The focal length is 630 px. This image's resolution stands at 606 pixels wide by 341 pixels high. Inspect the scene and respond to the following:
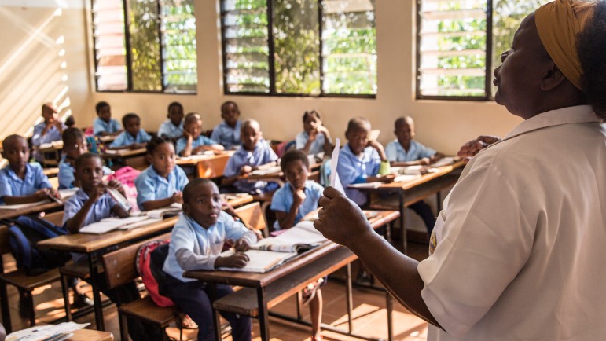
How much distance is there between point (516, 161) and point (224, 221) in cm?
227

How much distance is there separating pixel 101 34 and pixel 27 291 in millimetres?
5774

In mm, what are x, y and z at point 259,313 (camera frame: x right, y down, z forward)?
(-169, 558, 2477)

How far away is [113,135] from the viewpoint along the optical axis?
7721 millimetres

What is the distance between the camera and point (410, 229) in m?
5.66

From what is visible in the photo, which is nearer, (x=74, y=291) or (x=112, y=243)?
(x=112, y=243)

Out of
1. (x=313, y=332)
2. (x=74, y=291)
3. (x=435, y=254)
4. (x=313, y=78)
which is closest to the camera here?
(x=435, y=254)

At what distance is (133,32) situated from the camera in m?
7.98

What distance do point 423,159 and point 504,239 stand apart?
14.4 ft

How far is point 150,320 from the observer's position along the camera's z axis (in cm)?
277

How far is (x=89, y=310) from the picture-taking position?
3958mm

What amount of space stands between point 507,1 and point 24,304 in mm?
4088

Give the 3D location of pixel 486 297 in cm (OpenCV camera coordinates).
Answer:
(27, 19, 94)

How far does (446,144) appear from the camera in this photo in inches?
212

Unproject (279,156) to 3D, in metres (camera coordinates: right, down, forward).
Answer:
(-0.22, -0.13, 5.98)

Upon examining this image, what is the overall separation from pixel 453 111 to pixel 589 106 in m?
4.40

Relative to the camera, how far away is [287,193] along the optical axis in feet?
12.3

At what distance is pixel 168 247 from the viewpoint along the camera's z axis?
9.78 feet

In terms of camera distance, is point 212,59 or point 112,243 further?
point 212,59

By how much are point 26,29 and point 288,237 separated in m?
6.52

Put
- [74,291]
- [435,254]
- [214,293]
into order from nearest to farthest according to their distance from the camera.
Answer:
[435,254]
[214,293]
[74,291]

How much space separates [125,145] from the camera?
22.3 ft

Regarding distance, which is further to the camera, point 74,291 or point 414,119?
point 414,119
